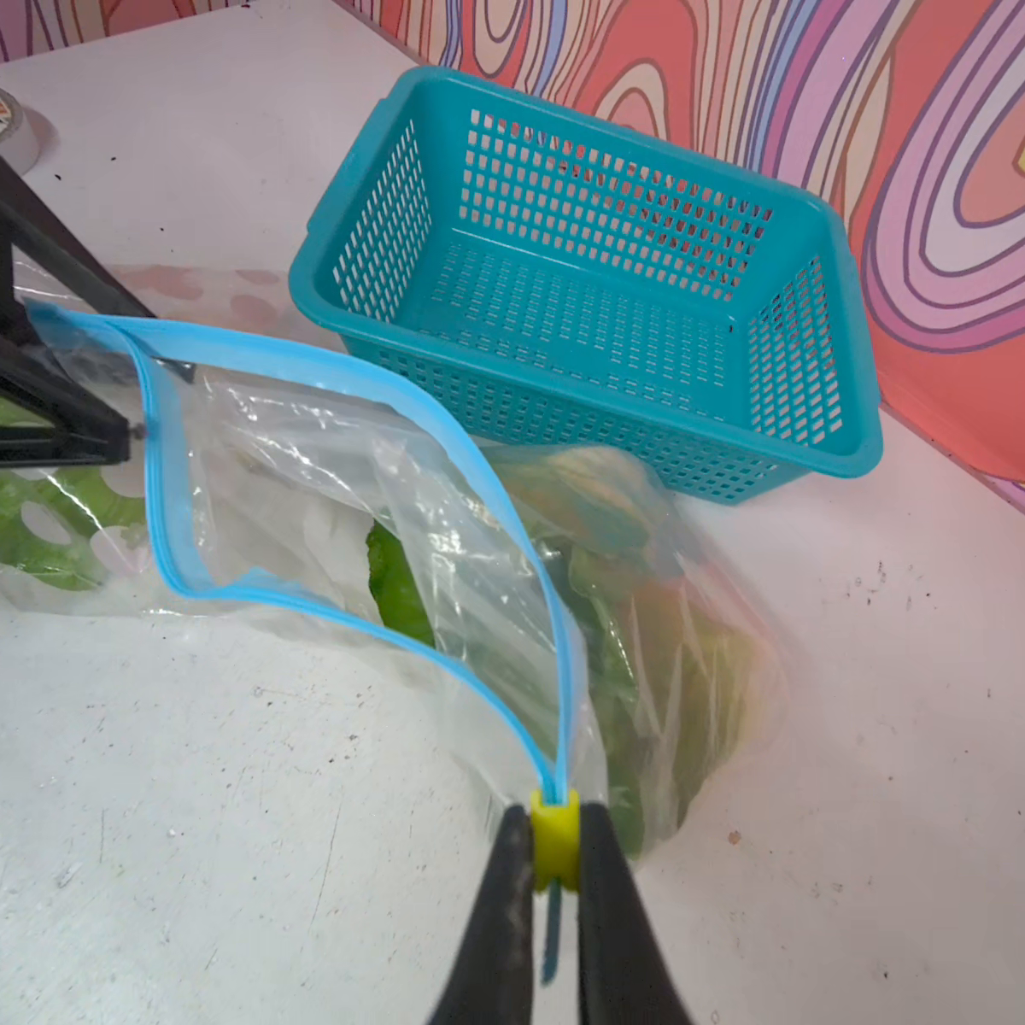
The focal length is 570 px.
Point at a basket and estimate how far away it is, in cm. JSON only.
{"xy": [608, 289], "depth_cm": 52.1}
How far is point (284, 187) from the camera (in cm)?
49.2
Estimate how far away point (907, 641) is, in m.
0.414
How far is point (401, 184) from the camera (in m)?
0.418
